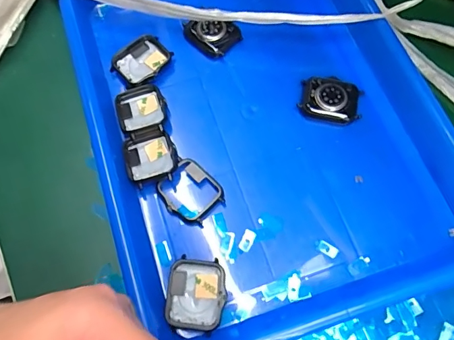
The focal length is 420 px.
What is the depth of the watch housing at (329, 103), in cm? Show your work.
Endpoints: (297, 104), (358, 103)
Physical size ≈ 4.8 cm
Size in pixels = √((358 - 297)² + (104 - 103)²) = 61 px
Distance = focal length · physical size / size in pixels = 420 · 4.8 / 61 = 33.0 cm
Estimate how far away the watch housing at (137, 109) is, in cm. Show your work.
Endpoints: (116, 115), (165, 100)
Physical size ≈ 4.0 cm
Size in pixels = √((165 - 116)² + (115 - 100)²) = 51 px
Distance = focal length · physical size / size in pixels = 420 · 4.0 / 51 = 32.9 cm
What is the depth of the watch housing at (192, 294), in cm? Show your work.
Endpoints: (195, 260), (195, 331)
Physical size ≈ 4.8 cm
Size in pixels = 331 - 260 = 71 px
Distance = focal length · physical size / size in pixels = 420 · 4.8 / 71 = 28.4 cm
